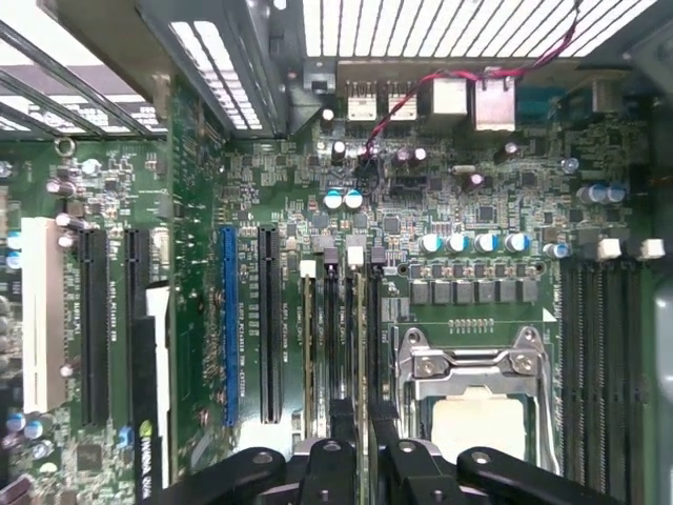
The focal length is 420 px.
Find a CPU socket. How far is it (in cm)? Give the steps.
Location: (472, 406)
Endpoints: (398, 399), (551, 399)
Size in pixels = 551 - 398 = 153 px
Actual size ≈ 7.2 cm
Depth = focal length × actual size / size in pixels = 420 × 7.2 / 153 = 19.8 cm
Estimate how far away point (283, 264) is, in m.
0.20
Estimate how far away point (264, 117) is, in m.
0.17
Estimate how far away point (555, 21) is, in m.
0.14
